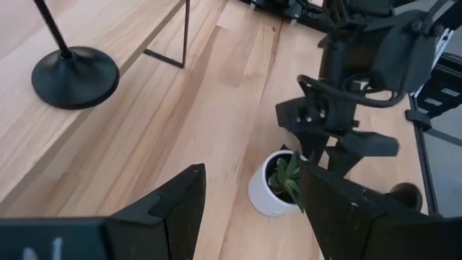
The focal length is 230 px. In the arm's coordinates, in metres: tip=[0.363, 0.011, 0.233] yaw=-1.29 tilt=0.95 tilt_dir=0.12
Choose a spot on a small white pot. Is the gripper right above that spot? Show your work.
Small white pot: pixel (268, 204)
Going straight down, the gripper lands at: (202, 244)
Error right in the picture ≈ 0.078 m
Error up in the picture ≈ 0.044 m
Picture right, in the arm's axes = (cos(yaw), sin(yaw)) = (cos(-1.29), sin(-1.29)) = (0.277, -0.961)
Picture up, in the arm's axes = (-sin(yaw), cos(yaw)) = (0.961, 0.277)
Move = error right × picture right + error up × picture up = 0.078 × (0.277, -0.961) + 0.044 × (0.961, 0.277) = (0.064, -0.063) m
New position = tip + move = (0.363, 0.011) + (0.064, -0.063) = (0.427, -0.052) m
Distance to move = √(0.064² + (-0.063)²) = 0.090 m
Lined up (within 0.02 m)? 0.090 ≥ 0.02, so no
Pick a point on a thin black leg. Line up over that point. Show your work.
Thin black leg: pixel (172, 61)
Going straight down, the gripper lands at: (202, 244)
Error right in the picture ≈ -0.080 m
Error up in the picture ≈ 0.304 m
Picture right, in the arm's axes = (cos(yaw), sin(yaw)) = (cos(-1.29), sin(-1.29)) = (0.277, -0.961)
Picture up, in the arm's axes = (-sin(yaw), cos(yaw)) = (0.961, 0.277)
Move = error right × picture right + error up × picture up = -0.080 × (0.277, -0.961) + 0.304 × (0.961, 0.277) = (0.270, 0.161) m
New position = tip + move = (0.363, 0.011) + (0.270, 0.161) = (0.633, 0.172) m
Distance to move = √(0.270² + 0.161²) = 0.314 m
Already lined up (within 0.02 m)? 0.314 ≥ 0.02, so no
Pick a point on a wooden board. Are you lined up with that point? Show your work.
Wooden board: pixel (111, 25)
Going straight down, the gripper lands at: (202, 244)
Error right in the picture ≈ -0.130 m
Error up in the picture ≈ 0.192 m
Picture right, in the arm's axes = (cos(yaw), sin(yaw)) = (cos(-1.29), sin(-1.29)) = (0.277, -0.961)
Picture up, in the arm's axes = (-sin(yaw), cos(yaw)) = (0.961, 0.277)
Move = error right × picture right + error up × picture up = -0.130 × (0.277, -0.961) + 0.192 × (0.961, 0.277) = (0.149, 0.178) m
New position = tip + move = (0.363, 0.011) + (0.149, 0.178) = (0.512, 0.189) m
Distance to move = √(0.149² + 0.178²) = 0.232 m
Lined up (within 0.02 m)? 0.232 ≥ 0.02, so no
